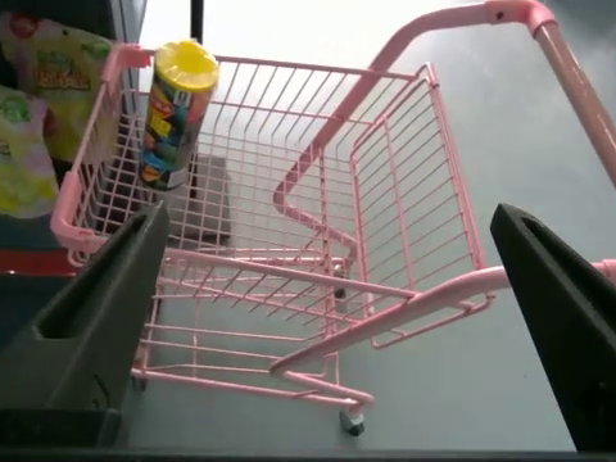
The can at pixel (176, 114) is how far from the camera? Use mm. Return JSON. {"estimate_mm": 471}
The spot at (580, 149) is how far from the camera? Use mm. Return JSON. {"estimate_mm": 1997}
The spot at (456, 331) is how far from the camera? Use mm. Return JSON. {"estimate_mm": 1279}
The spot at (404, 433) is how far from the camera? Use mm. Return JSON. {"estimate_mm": 1098}
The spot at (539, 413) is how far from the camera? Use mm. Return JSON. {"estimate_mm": 1219}
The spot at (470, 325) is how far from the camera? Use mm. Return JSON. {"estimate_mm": 1304}
